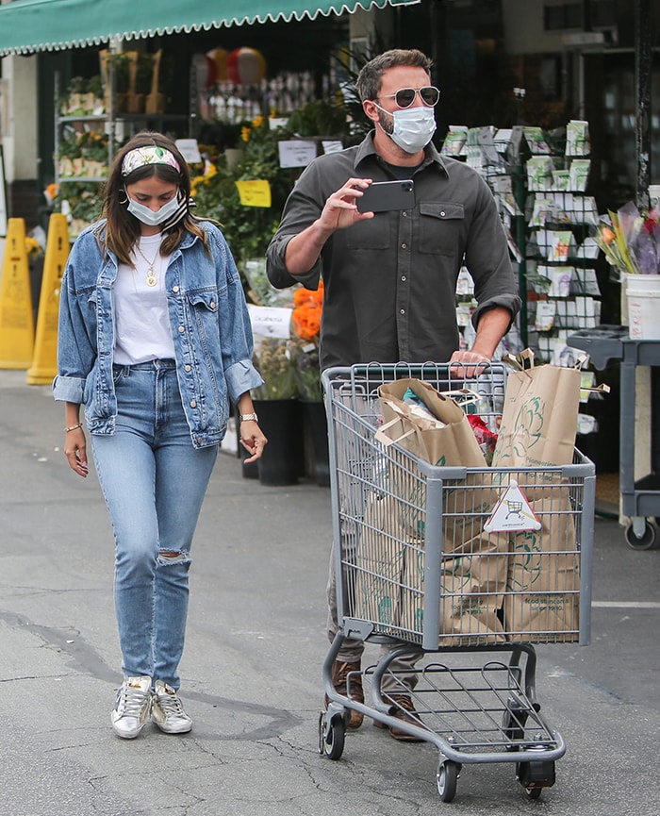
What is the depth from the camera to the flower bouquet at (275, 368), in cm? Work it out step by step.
Opposite edges: (274, 338), (274, 401)
Physical span parallel to the image plane ≈ 38.5 cm
Apparent span = 401 − 338 = 63 px
Focal length ≈ 2910 px
Depth = focal length × physical span ÷ apparent span = 2910 × 38.5 ÷ 63 = 1778.3 cm
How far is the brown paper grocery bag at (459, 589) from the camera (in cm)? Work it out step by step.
Opposite edges: (482, 532), (482, 643)
Physical span parallel to the image plane ≈ 30.3 cm
Apparent span = 643 − 532 = 111 px
Depth = focal length × physical span ÷ apparent span = 2910 × 30.3 ÷ 111 = 794.4 cm
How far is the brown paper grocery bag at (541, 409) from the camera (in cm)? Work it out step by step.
Opposite edges: (529, 350), (509, 467)
Physical span parallel to the image plane ≈ 33.6 cm
Apparent span = √((529 − 509)² + (467 − 350)²) = 119 px
Depth = focal length × physical span ÷ apparent span = 2910 × 33.6 ÷ 119 = 821.6 cm
